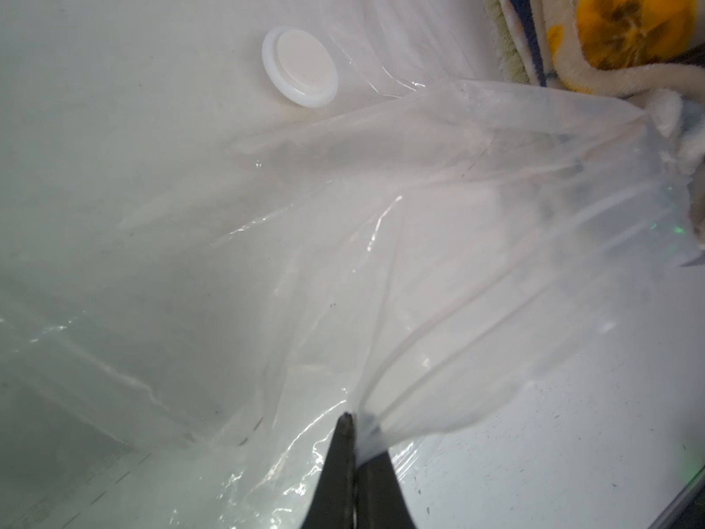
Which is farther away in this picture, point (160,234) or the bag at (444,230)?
The bag at (444,230).
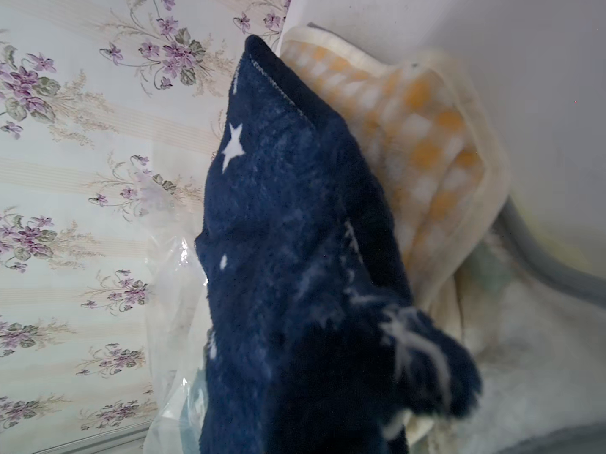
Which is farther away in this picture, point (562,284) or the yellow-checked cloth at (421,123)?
The yellow-checked cloth at (421,123).
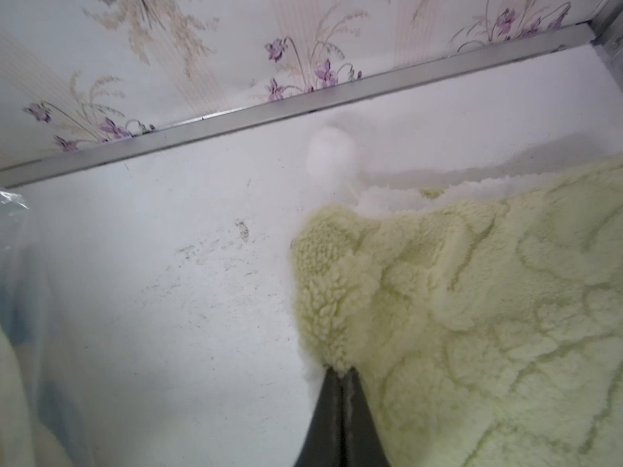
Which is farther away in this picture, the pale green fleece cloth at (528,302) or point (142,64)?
Point (142,64).
